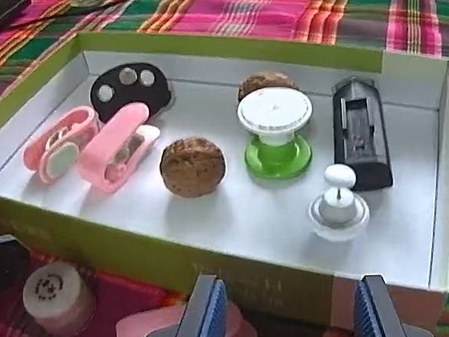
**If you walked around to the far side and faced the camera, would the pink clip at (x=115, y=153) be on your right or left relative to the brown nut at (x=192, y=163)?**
Right.

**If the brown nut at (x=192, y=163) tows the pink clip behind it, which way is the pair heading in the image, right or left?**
Right.

